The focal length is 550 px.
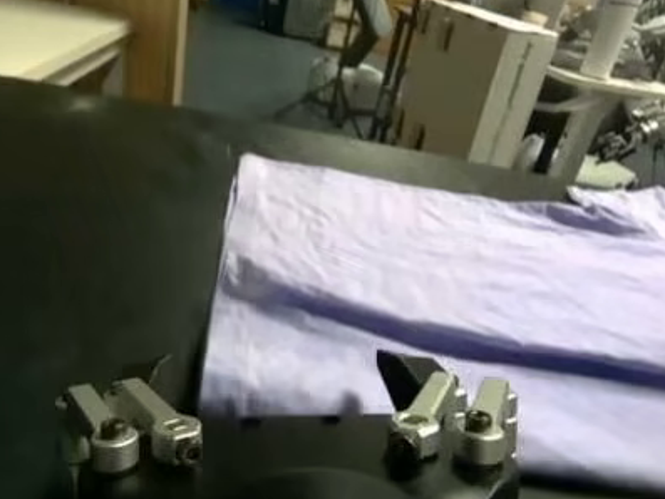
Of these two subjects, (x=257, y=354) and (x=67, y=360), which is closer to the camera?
(x=67, y=360)

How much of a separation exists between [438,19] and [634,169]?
8.073 ft

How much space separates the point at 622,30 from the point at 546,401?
4.272ft

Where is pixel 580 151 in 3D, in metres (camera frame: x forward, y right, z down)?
(1.563, 0.656, -0.264)

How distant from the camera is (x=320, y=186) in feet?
1.50

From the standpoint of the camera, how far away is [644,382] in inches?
12.99

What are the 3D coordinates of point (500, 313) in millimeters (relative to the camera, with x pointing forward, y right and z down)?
(352, 100, 39)

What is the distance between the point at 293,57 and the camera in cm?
498.8

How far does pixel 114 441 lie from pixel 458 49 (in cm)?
151.4

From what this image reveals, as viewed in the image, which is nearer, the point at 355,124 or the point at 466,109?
the point at 466,109

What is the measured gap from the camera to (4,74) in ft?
1.91

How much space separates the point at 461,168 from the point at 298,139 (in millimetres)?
174

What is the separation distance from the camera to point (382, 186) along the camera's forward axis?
48.8 cm

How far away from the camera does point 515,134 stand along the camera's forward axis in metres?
1.34

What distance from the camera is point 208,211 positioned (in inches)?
15.46

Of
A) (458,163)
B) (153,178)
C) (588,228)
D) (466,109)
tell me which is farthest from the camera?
(466,109)

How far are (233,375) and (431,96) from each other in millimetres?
1530

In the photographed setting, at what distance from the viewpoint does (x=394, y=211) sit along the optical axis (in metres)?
0.45

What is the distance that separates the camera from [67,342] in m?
0.25

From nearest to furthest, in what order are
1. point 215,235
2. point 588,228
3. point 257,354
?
point 257,354, point 215,235, point 588,228

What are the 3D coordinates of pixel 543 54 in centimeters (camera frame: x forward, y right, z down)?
(125.4, 45.4, -42.5)

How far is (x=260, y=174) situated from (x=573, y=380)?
266 millimetres

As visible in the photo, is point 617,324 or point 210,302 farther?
point 617,324
